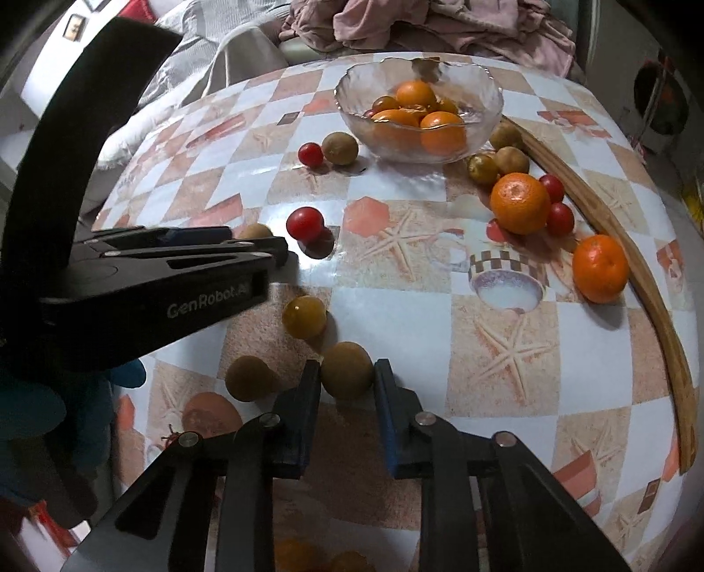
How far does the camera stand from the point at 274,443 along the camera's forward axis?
7.0cm

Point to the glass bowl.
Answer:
(418, 93)

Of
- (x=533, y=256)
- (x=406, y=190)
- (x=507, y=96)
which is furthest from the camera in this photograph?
(x=507, y=96)

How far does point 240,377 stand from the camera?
0.413ft

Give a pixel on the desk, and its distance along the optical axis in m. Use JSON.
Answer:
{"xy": [396, 247], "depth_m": 0.153}

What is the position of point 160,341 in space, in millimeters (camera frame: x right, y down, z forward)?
(-50, 11, 61)

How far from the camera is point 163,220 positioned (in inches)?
8.75

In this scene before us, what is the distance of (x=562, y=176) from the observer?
133 mm

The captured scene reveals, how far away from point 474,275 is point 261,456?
0.435 ft

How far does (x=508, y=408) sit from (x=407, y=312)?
7.5 centimetres

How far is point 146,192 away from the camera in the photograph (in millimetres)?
265

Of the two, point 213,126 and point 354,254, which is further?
point 213,126

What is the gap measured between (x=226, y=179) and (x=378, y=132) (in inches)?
6.06

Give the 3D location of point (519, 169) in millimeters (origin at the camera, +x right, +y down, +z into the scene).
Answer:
(112, -84, 133)

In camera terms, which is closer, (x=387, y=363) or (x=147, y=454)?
(x=387, y=363)

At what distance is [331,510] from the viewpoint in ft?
0.357

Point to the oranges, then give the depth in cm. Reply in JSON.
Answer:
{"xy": [442, 130], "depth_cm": 12.2}

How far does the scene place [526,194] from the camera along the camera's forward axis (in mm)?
114

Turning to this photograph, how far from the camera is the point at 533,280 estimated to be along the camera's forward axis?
0.127 metres

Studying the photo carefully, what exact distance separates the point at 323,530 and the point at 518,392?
125 mm
